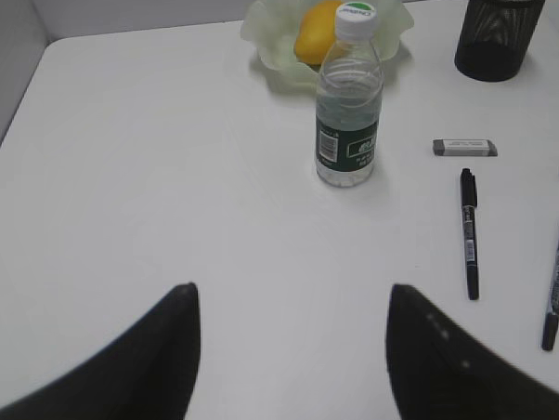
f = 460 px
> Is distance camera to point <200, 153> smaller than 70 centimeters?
Yep.
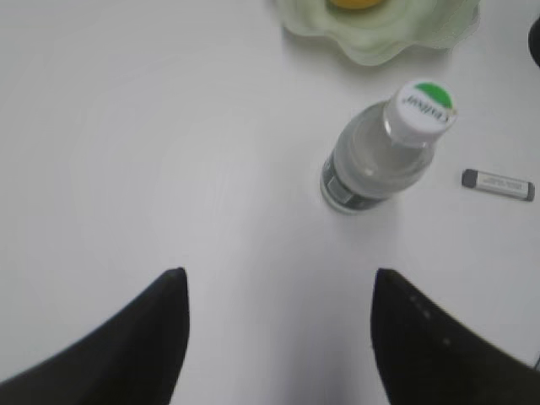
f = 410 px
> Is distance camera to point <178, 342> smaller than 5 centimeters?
Nope.
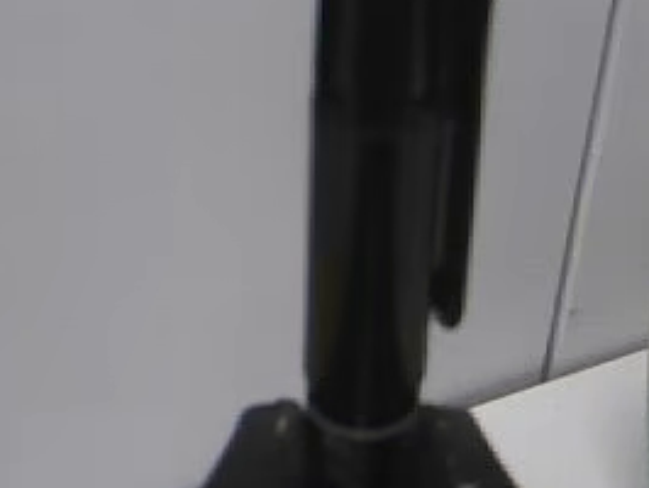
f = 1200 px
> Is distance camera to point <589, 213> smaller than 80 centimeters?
Yep.
